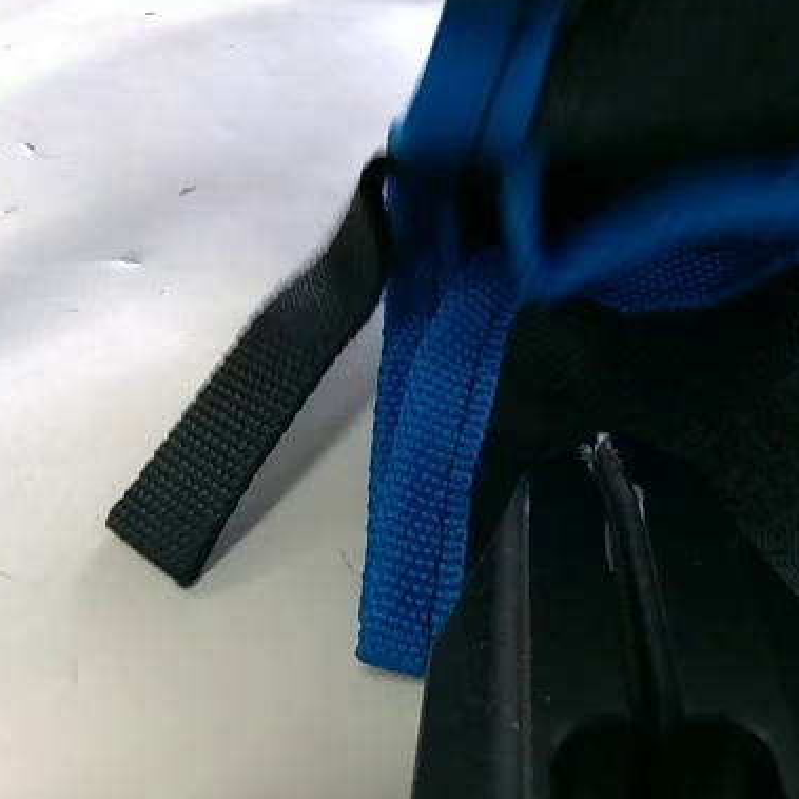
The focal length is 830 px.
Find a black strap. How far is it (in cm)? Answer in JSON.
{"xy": [171, 513], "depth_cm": 9.9}
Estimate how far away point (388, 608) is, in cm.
9.1
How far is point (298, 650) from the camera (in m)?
0.093
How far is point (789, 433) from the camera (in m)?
0.102
